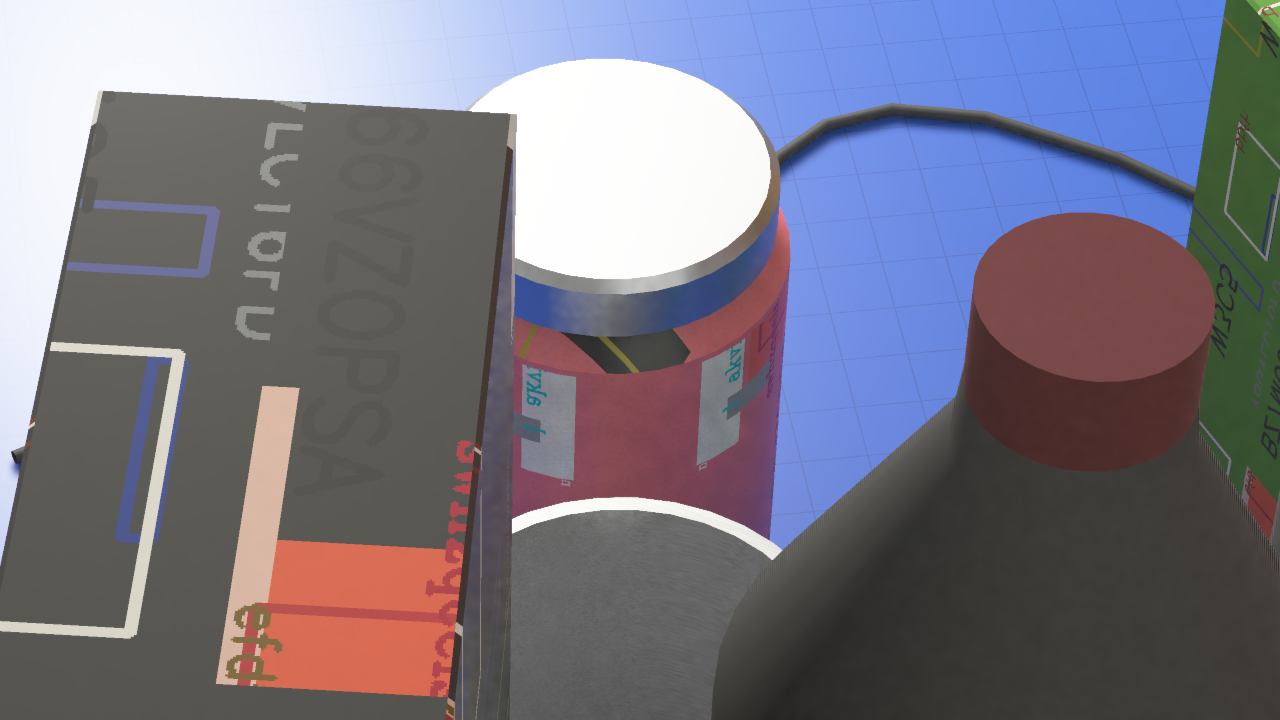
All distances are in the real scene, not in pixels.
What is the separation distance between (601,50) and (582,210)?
22.5cm

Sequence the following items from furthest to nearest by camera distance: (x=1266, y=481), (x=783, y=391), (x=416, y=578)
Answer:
(x=783, y=391)
(x=1266, y=481)
(x=416, y=578)

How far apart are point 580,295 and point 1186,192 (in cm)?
24.4

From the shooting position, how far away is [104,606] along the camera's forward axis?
0.518 m

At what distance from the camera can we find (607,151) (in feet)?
2.750

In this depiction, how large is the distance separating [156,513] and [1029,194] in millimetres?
512

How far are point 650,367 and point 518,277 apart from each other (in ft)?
0.101

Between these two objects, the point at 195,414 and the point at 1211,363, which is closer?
the point at 195,414

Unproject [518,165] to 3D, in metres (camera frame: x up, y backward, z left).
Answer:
(0.037, -0.835, 0.023)

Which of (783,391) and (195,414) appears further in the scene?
(783,391)

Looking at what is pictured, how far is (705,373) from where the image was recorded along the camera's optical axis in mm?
832

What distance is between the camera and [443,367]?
1.797 feet

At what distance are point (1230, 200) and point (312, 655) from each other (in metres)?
0.381

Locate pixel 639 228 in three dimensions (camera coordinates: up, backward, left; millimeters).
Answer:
(24, -823, 0)

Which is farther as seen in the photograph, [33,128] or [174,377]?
[33,128]

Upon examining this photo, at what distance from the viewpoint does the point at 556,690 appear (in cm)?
81.8

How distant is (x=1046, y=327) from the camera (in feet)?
1.781

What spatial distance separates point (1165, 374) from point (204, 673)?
0.402 feet

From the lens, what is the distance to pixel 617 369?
825 millimetres

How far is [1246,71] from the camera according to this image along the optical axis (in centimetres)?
83.5

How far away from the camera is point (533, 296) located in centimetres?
81.8

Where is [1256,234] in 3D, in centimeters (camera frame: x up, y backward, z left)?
(2.4, -85.2, -11.9)

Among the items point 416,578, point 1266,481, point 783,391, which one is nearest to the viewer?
point 416,578
